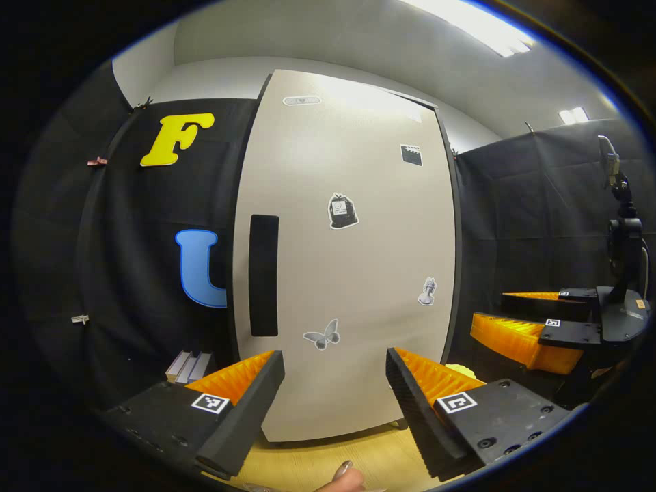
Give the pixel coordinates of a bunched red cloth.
not in the image

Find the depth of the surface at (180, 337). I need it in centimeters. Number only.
58.0

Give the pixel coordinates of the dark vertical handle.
(263, 275)

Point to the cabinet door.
(350, 273)

